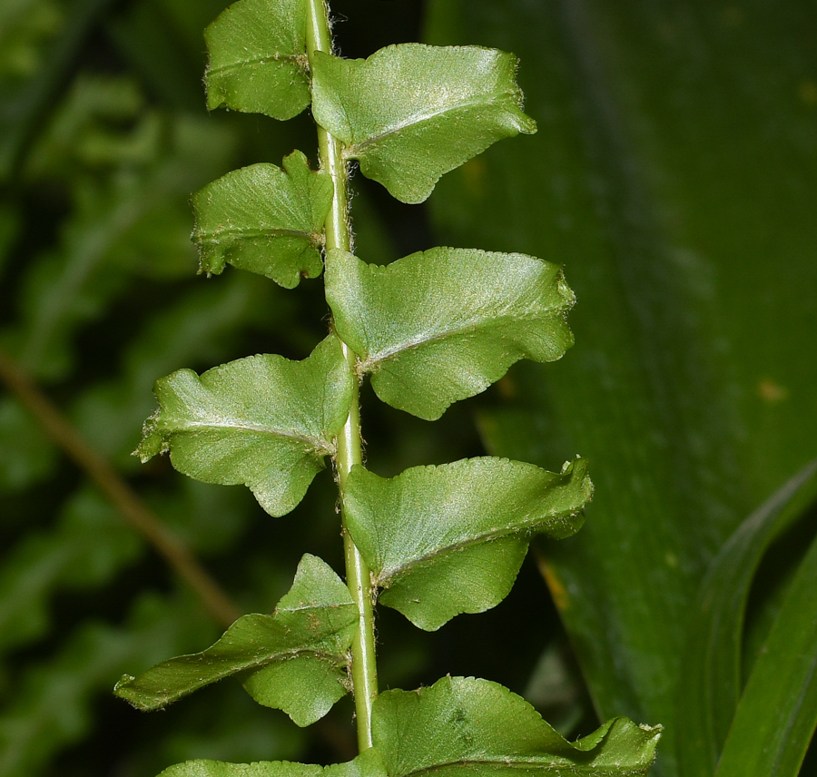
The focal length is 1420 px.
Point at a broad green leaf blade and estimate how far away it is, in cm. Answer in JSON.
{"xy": [457, 529], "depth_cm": 13.4}
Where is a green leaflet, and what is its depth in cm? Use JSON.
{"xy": [447, 320], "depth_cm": 13.5}
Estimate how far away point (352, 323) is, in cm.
13.5
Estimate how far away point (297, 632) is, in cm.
13.0
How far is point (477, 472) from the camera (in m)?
0.133
